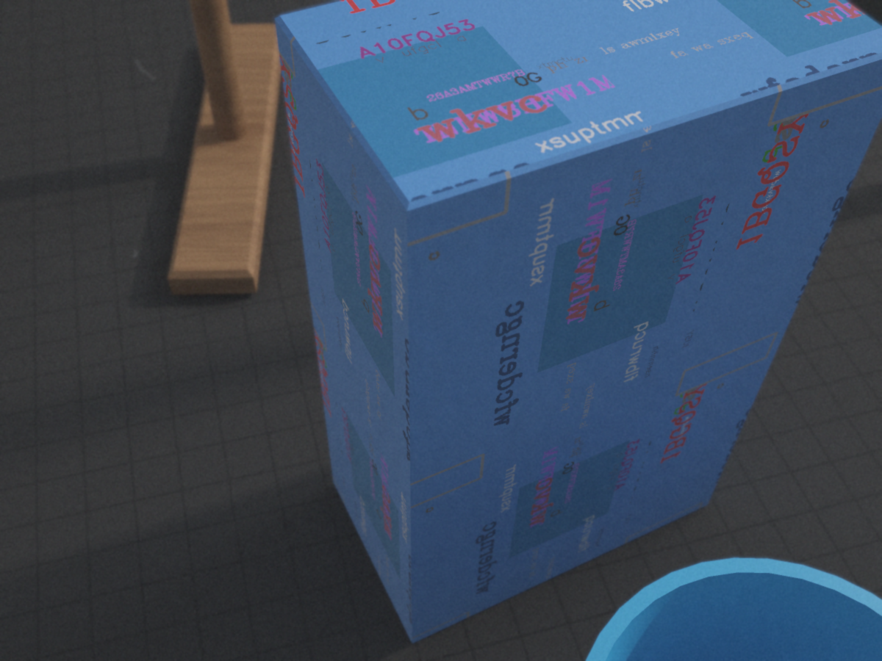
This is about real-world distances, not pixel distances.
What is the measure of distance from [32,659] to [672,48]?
224 millimetres

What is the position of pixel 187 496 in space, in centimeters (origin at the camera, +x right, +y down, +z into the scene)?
(-7.7, 5.1, 29.3)

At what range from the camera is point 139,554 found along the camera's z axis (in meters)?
0.281

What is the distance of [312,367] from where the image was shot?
0.327 m

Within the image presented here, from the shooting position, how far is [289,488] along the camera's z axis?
29.6 centimetres

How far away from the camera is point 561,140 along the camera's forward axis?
5.99 inches

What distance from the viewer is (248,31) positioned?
436 millimetres

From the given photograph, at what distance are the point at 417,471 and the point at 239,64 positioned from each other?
10.91 inches

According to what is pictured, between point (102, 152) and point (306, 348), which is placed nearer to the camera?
point (306, 348)

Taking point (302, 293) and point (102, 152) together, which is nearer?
point (302, 293)

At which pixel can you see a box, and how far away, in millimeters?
(556,260), 168 millimeters

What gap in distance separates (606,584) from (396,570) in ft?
0.219

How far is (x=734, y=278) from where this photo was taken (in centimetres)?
20.2

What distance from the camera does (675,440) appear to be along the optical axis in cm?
24.8

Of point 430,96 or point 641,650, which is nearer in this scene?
point 430,96

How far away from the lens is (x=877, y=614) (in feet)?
0.583

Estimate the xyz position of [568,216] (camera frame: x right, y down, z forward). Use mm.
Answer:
(21, -19, 161)

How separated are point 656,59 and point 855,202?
254 mm
